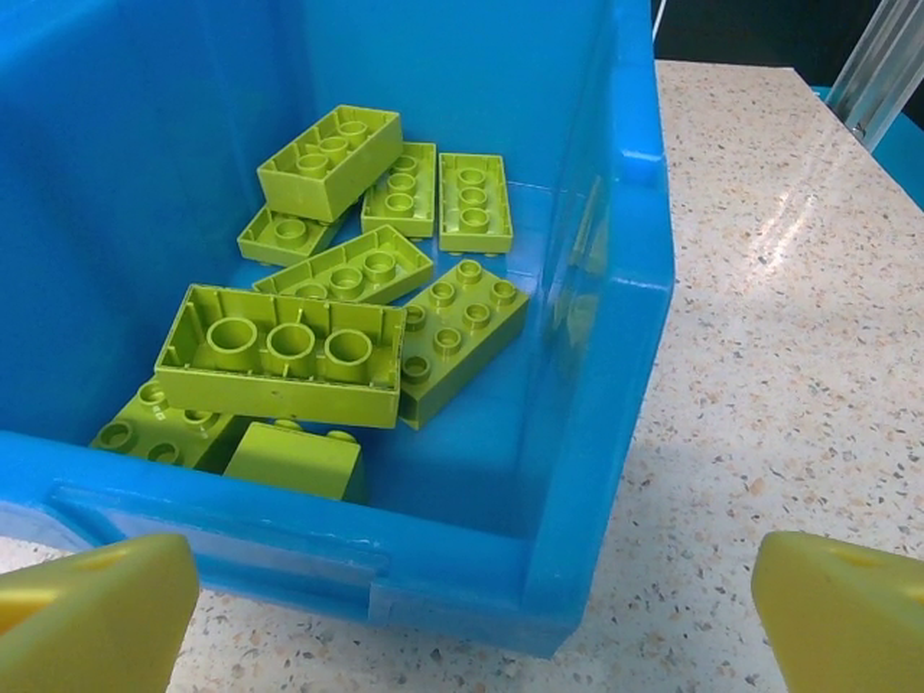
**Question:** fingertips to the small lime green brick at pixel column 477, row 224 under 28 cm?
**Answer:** yep

